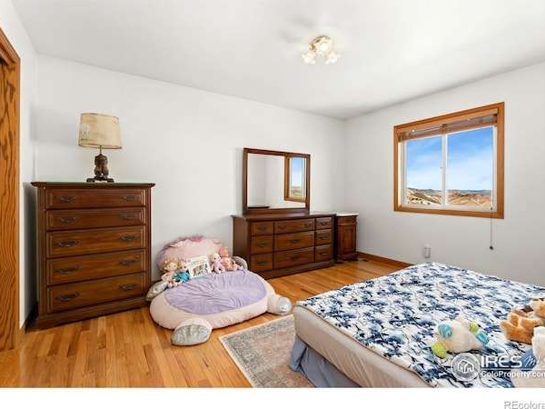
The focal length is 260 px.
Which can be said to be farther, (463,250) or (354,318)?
(463,250)

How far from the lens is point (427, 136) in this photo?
3.75 metres

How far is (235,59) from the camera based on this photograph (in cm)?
264

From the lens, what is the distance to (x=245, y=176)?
3725 millimetres

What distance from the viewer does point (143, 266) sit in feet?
8.41

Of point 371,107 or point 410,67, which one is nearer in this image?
point 410,67

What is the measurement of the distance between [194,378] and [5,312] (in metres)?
1.48

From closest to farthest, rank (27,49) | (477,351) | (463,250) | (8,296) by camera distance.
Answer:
(477,351) < (8,296) < (27,49) < (463,250)

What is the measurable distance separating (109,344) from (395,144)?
4.32m

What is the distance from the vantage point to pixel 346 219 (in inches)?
170

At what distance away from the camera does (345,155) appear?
4955 mm

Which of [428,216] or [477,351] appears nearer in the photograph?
[477,351]

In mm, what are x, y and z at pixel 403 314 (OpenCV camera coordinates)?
(757, 637, 1492)

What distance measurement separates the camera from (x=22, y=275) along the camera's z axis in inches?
81.6

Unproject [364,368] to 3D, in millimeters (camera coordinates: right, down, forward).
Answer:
(420, 749, 1181)

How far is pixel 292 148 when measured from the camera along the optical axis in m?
4.29

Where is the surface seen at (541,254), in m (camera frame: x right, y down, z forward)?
(2.86, 0.54, 2.75)

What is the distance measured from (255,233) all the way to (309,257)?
1.02 m

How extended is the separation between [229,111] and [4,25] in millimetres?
2243

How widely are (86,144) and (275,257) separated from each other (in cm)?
248

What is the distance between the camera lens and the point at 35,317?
230 cm

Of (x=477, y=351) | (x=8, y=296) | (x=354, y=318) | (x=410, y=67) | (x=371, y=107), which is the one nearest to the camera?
(x=477, y=351)

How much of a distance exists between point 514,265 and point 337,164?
2851 millimetres
